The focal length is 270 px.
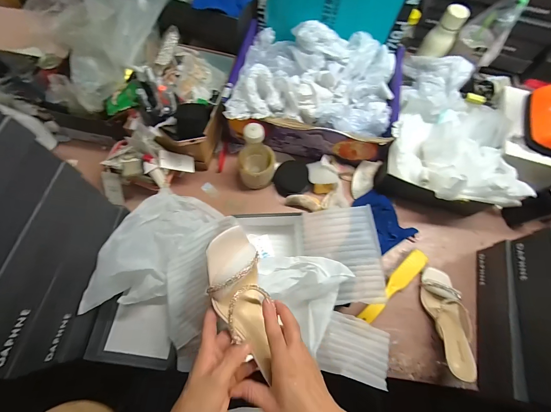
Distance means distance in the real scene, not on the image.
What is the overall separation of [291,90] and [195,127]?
0.250 metres

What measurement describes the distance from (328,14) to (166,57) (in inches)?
16.68

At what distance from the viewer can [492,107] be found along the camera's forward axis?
68.9 cm

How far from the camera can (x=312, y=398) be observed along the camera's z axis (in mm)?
300

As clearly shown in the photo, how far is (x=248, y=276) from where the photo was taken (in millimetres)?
393

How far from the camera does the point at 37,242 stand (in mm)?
385

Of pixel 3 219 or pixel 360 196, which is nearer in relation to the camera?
pixel 3 219

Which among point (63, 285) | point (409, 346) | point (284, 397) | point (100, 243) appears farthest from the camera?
point (409, 346)

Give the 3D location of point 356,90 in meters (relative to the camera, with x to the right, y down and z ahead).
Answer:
(0.195, -0.279, 0.654)

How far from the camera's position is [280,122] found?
602 millimetres

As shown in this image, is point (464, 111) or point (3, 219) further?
point (464, 111)

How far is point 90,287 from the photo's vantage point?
1.621 ft

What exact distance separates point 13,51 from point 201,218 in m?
0.720

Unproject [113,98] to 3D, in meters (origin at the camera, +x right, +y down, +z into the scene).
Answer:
(-0.378, -0.252, 0.638)

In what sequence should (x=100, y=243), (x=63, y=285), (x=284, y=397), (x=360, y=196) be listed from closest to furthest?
(x=284, y=397) < (x=63, y=285) < (x=100, y=243) < (x=360, y=196)

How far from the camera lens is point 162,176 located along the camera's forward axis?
2.031 feet

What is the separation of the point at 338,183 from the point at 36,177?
56.4 centimetres

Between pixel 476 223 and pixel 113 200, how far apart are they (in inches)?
35.70

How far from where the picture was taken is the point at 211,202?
0.684m

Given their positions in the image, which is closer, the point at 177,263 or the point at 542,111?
the point at 177,263

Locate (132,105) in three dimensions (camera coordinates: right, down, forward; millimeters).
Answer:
(-337, -239, 644)

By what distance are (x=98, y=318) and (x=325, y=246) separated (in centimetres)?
48.0

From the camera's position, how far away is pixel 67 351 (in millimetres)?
479
